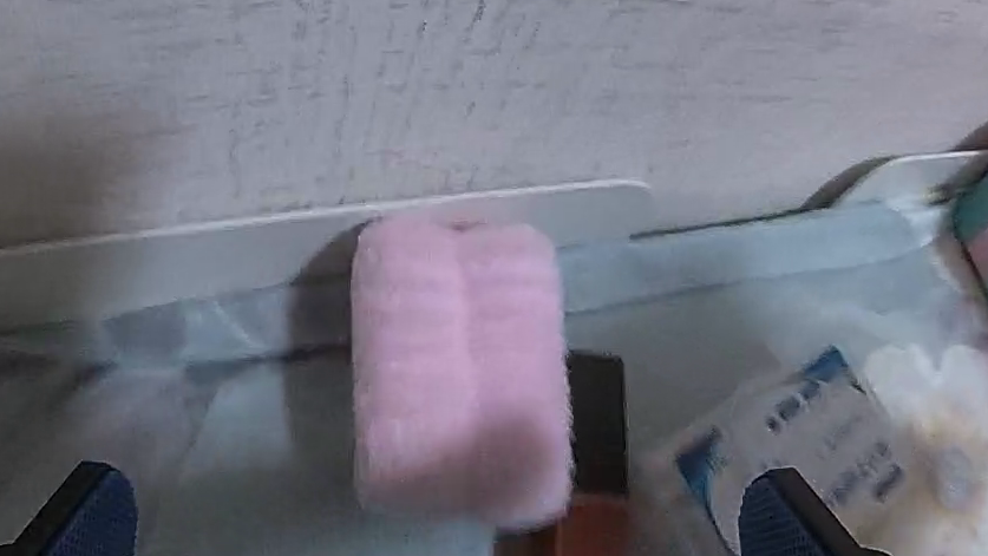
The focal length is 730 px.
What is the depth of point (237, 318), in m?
0.20
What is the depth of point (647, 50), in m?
0.17
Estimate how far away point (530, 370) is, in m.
0.18
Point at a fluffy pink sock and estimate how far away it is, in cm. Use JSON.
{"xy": [457, 318], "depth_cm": 17.8}
